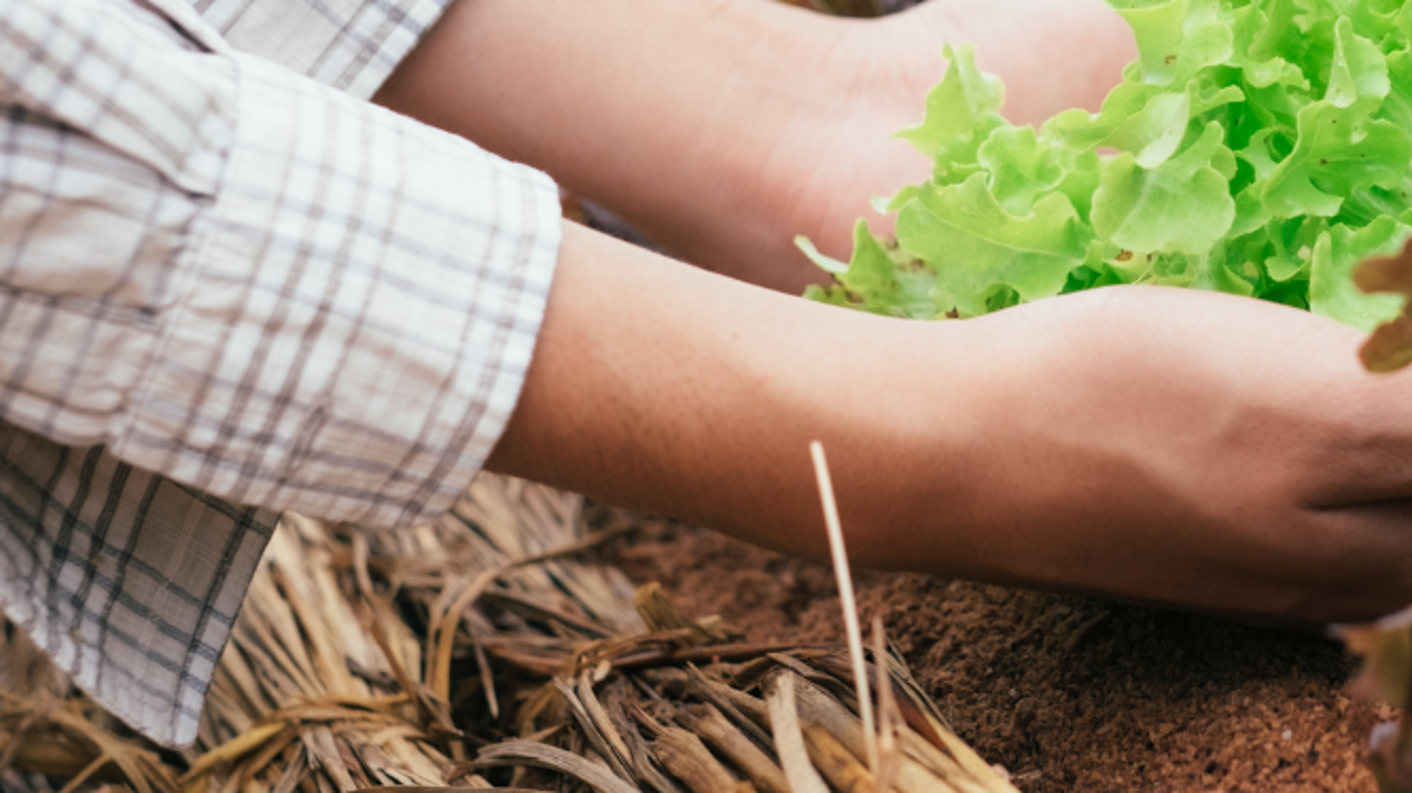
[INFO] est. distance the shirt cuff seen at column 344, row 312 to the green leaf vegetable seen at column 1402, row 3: 244 millimeters
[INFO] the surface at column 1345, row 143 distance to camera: 681 millimeters
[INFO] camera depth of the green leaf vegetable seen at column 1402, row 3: 691 millimeters
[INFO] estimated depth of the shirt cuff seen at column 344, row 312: 633 millimeters
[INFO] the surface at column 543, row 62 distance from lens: 829 millimeters
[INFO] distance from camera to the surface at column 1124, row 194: 680 millimeters
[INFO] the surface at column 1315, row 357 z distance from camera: 631 millimeters
